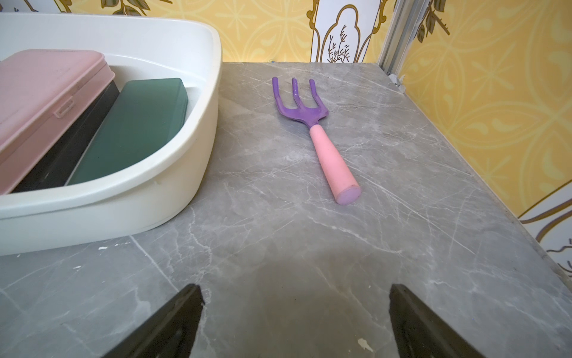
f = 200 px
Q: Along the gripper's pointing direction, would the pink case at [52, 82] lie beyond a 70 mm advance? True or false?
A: true
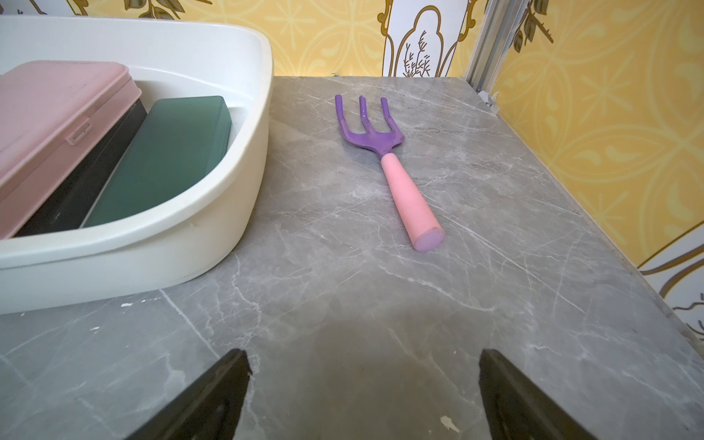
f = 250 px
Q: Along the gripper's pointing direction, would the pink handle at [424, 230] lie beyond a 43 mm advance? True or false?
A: true
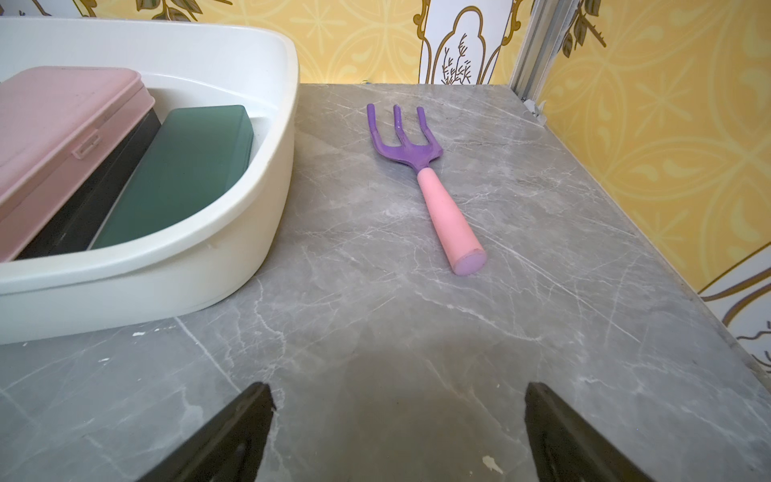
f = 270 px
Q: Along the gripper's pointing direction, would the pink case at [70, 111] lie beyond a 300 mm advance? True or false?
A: false
